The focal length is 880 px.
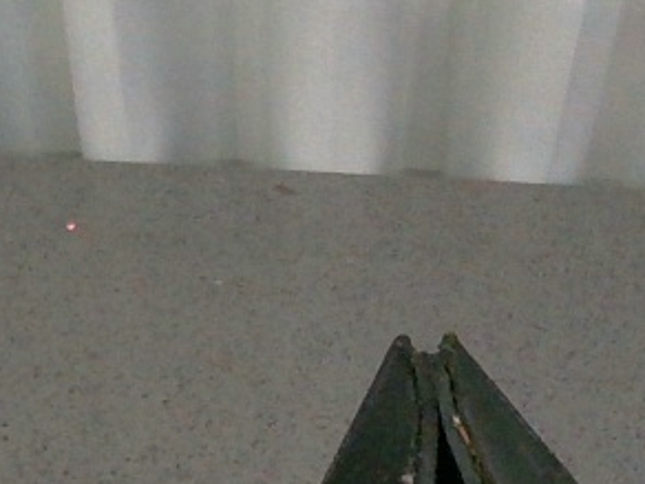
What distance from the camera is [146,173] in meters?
0.61

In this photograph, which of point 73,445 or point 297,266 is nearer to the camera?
point 73,445

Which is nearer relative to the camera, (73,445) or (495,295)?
(73,445)

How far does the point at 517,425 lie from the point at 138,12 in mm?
520

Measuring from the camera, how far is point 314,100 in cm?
58.9

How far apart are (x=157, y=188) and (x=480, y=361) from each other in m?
0.25

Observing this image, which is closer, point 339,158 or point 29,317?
point 29,317

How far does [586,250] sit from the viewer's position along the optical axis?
1.831ft

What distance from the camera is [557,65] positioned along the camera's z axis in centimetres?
56.5

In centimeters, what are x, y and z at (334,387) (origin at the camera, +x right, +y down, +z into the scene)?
(0.6, 7.2, 44.8)

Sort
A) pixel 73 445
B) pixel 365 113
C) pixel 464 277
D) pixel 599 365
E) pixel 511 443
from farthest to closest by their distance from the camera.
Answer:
pixel 365 113 → pixel 464 277 → pixel 599 365 → pixel 73 445 → pixel 511 443

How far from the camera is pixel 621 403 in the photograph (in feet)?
1.47

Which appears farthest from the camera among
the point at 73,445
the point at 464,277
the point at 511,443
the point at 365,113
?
the point at 365,113

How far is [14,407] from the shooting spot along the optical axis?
0.42 m

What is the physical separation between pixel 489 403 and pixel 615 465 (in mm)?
360

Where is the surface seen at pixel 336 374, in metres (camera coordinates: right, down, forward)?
(0.007, 0.067, 0.455)

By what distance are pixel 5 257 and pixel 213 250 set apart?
0.400 feet

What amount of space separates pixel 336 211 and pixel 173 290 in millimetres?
131

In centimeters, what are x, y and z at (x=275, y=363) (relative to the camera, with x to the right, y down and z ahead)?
(-2.4, 6.2, 45.9)

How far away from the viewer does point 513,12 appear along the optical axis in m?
0.55

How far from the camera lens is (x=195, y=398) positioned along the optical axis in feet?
1.43

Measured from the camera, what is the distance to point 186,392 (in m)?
0.44

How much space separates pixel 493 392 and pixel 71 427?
364 mm
